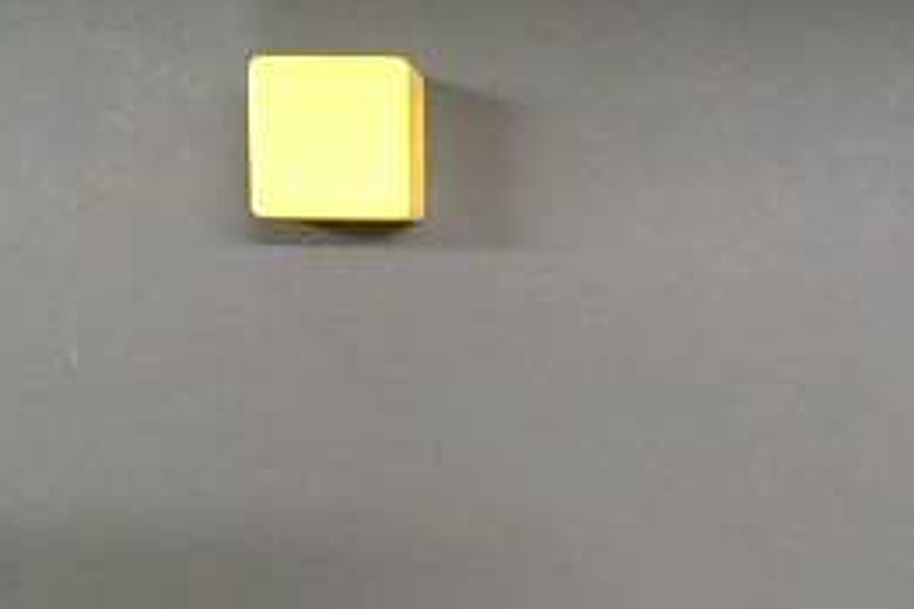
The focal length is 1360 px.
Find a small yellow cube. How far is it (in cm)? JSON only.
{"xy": [334, 124], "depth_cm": 41.9}
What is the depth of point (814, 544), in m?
0.490
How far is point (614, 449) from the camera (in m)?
0.486
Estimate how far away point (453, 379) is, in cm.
48.4
